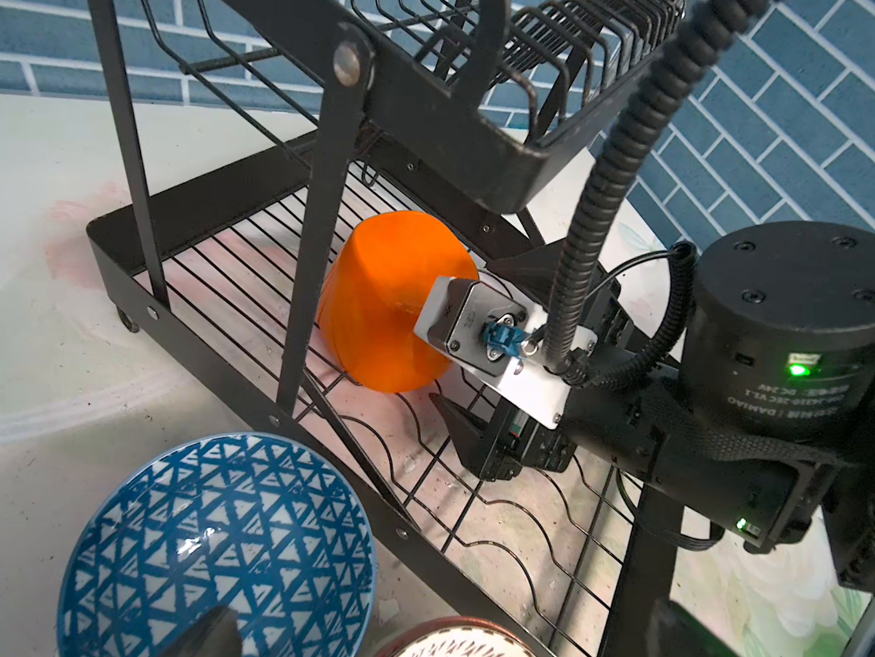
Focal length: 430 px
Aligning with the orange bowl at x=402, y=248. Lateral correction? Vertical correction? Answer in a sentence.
Correction is 21 mm left and 28 mm up.
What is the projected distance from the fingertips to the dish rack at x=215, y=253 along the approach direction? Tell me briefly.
295 mm forward.
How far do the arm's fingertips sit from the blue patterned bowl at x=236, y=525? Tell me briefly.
171 mm away.
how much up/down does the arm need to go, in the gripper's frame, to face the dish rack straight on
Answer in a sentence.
The dish rack is 12 mm up.
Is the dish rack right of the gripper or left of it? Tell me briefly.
Confirmed: left.
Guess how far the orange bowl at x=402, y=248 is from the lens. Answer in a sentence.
It's roughly 287 mm from the lens.
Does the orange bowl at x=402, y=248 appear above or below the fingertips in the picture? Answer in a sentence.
The orange bowl at x=402, y=248 appears above the fingertips in the picture.
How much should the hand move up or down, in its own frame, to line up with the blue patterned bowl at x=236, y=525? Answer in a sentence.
It's 80 mm down.
